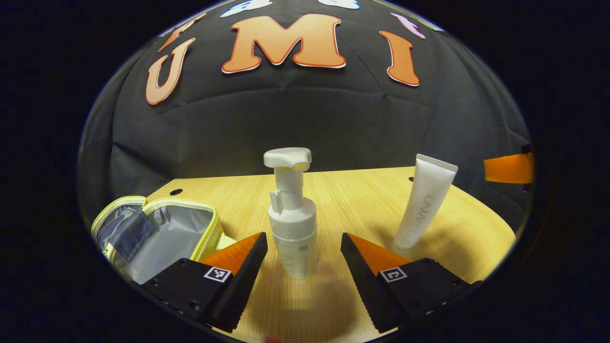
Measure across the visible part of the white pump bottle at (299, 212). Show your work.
Actual span ≈ 4.0 cm
Opposite edges: (269, 215), (316, 211)
Span in pixels = sqrt((316 - 269)^2 + (215 - 211)^2) = 47 px
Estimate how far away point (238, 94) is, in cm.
38.0
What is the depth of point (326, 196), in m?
0.40
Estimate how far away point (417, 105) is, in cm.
43.0
